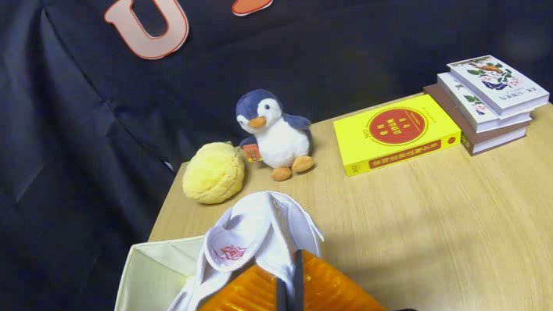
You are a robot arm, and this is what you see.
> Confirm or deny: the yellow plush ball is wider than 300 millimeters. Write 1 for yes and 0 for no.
0
